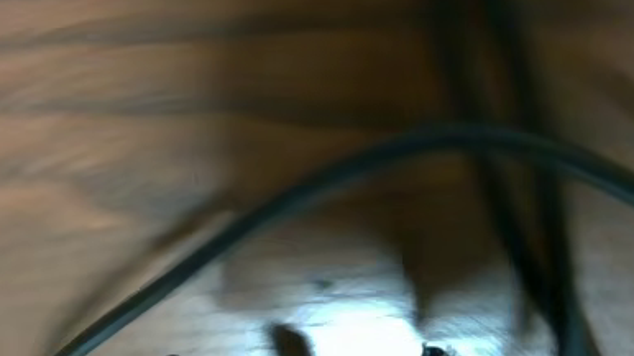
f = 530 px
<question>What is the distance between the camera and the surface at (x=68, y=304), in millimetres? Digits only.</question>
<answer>116</answer>
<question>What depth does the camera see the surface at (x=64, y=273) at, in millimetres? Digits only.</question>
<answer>114</answer>
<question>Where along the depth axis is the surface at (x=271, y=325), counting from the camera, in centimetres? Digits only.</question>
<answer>11.0</answer>
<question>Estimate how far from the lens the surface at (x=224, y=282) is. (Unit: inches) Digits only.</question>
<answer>4.3</answer>
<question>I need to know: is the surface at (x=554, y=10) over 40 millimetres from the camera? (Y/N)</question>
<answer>Y.</answer>
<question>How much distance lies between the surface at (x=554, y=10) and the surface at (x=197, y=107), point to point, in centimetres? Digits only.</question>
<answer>6.3</answer>
